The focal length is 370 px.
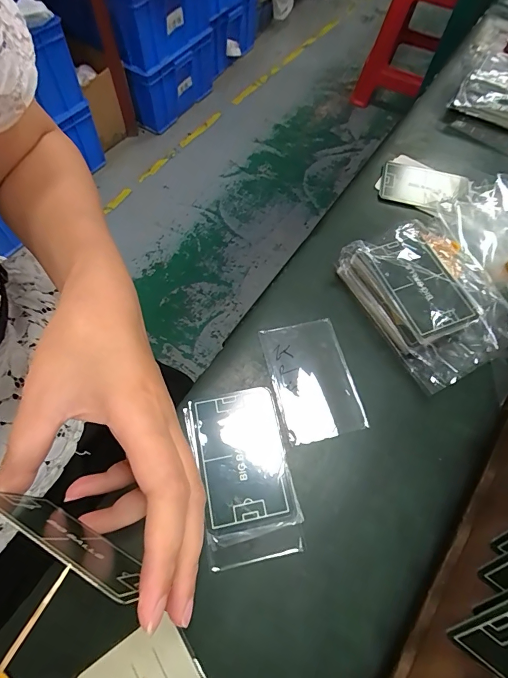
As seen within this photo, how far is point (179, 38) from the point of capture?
133.2cm

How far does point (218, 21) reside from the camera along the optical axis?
4.935ft

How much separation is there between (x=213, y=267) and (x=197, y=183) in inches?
16.56

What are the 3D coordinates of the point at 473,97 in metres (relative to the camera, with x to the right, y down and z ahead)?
(0.235, -0.258, 0.397)

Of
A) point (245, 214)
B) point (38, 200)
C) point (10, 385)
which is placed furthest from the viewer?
point (245, 214)

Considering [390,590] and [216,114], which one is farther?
[216,114]

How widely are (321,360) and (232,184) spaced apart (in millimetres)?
1297

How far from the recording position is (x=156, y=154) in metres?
1.474

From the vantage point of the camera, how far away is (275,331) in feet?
0.931

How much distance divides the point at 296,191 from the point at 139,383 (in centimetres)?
138.5

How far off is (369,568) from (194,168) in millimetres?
1501

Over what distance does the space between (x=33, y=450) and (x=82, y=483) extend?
0.043 metres

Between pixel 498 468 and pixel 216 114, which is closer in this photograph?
pixel 498 468

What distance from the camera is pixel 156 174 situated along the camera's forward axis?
1414 mm

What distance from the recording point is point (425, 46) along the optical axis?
1.735 meters

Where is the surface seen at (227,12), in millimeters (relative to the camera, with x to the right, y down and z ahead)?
(-106, -1335, 1517)

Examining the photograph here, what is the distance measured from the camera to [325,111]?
164.1cm

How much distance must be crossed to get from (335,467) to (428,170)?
30.6 centimetres

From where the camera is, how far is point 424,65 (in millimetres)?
1812

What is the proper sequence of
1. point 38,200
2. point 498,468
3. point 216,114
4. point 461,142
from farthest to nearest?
point 216,114 > point 461,142 > point 38,200 > point 498,468

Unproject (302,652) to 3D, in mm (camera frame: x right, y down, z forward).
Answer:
(26, 169, 200)

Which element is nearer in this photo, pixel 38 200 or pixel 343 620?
pixel 343 620

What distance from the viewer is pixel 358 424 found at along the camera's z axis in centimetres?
25.5
